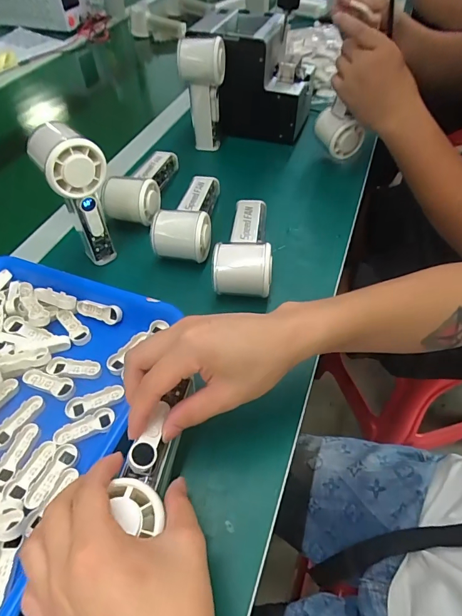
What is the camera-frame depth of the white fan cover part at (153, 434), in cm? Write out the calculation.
Opposite edges: (168, 403), (133, 473)
Physical size parallel to the image plane: about 5.5 cm
Size in pixels = sqrt((168 - 133)^2 + (473 - 403)^2) = 78 px
Focal length: about 390 px
Depth = focal length * physical size / size in pixels = 390 * 5.5 / 78 = 27.5 cm
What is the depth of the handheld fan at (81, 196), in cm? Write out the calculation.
Opposite edges: (39, 125), (116, 256)
Physical size parallel to the image plane: about 16.5 cm
Size in pixels = sqrt((116 - 39)^2 + (256 - 125)^2) = 152 px
Depth = focal length * physical size / size in pixels = 390 * 16.5 / 152 = 42.3 cm
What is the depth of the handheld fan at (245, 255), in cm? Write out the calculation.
Opposite edges: (242, 200), (242, 295)
Physical size parallel to the image plane: about 11.2 cm
Size in pixels = 295 - 200 = 95 px
Depth = focal length * physical size / size in pixels = 390 * 11.2 / 95 = 46.0 cm
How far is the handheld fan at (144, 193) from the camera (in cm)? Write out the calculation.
Opposite edges: (105, 215), (176, 155)
Physical size parallel to the image plane: about 12.8 cm
Size in pixels = sqrt((176 - 105)^2 + (215 - 155)^2) = 93 px
Depth = focal length * physical size / size in pixels = 390 * 12.8 / 93 = 53.7 cm
